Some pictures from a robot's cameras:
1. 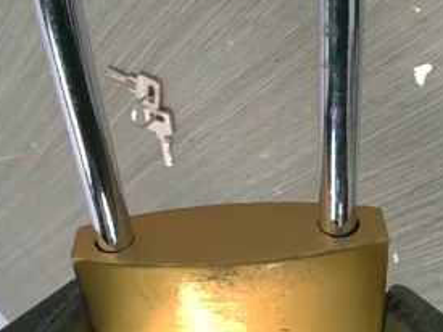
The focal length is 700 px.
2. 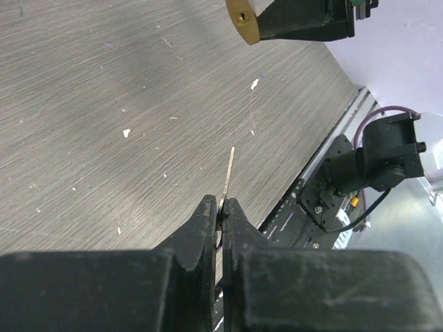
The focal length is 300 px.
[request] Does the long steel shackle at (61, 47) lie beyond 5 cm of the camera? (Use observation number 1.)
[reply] Yes
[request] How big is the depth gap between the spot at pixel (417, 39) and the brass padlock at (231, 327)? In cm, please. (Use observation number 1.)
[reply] ~15.2 cm
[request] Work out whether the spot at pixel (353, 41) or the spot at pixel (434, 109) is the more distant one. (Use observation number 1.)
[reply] The spot at pixel (434, 109)
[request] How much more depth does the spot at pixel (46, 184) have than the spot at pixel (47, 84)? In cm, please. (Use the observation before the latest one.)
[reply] ~7.3 cm
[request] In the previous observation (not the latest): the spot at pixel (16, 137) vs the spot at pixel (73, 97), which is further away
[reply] The spot at pixel (16, 137)
